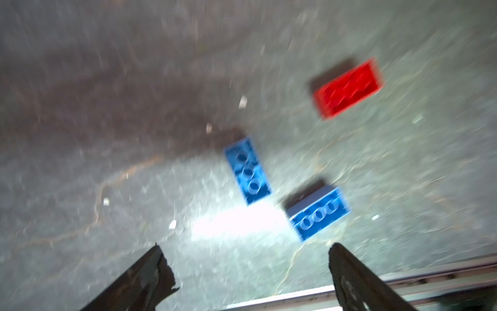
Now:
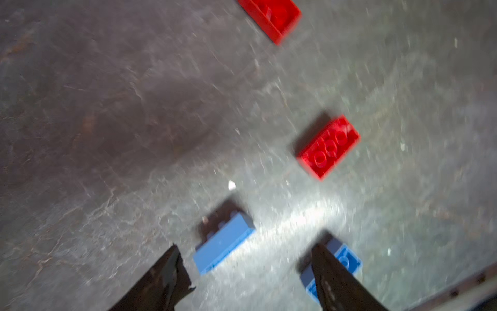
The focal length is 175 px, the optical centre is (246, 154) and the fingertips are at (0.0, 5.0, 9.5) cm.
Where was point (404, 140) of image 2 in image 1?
[421, 114]
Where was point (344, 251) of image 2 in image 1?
[335, 194]
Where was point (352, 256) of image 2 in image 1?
[341, 203]
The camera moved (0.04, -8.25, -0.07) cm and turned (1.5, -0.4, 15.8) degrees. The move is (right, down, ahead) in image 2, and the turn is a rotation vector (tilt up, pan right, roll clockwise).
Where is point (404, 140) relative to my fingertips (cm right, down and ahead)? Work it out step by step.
Match in image 1: (421, 114)
Lens distortion: small
With the camera's turn undone = (421, 114) rotated by (-1.5, 0.4, -15.8) degrees = (405, 72)
Parallax in y = 72 - 140 = -68 px
Pixels from centre = 72 - 154 = -82 px
Depth = (focal length * move down - pixels from centre * move ahead) / parallax = (175 * (-8.25) - (-82) * (-0.07)) / (-68) = (-1443.75 - 5.74) / (-68) = -1449.49 / (-68) = 21.3 cm
Right of the camera: about 19.2 cm
Down from the camera: about -1.5 cm
From the fingertips = (right, down, depth) - fingertips = (19.2, -1.5, 21.3) - (0.0, 5.0, 9.5) = (19.2, -6.5, 11.8) cm
Between the fingers? no
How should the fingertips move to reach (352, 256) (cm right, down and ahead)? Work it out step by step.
Match in image 1: (341, 203)
Lens distortion: small
With the camera's turn undone = (341, 203) rotated by (-1.5, 0.4, -15.8) degrees = (354, 180)
Parallax in y = 180 - 256 = -76 px
Pixels from centre = 180 - 154 = 26 px
Depth = (focal length * move down - pixels from centre * move ahead) / parallax = (175 * (-8.25) - 26 * (-0.07)) / (-76) = (-1443.75 - (-1.82)) / (-76) = -1441.93 / (-76) = 19.0 cm
Right of the camera: about 11.5 cm
Down from the camera: about 10.5 cm
From the fingertips = (right, down, depth) - fingertips = (11.5, 10.5, 19.0) - (0.0, 5.0, 9.5) = (11.5, 5.5, 9.5) cm
Between the fingers? no
